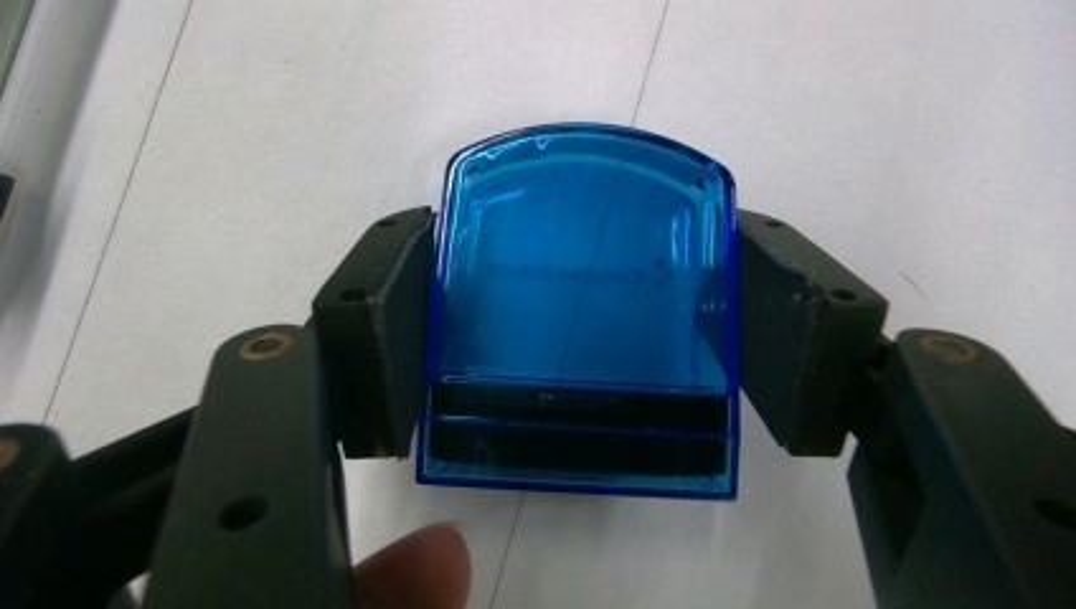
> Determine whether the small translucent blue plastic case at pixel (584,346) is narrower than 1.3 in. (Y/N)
N
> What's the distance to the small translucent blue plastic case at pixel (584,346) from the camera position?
The depth is 3.3 in.
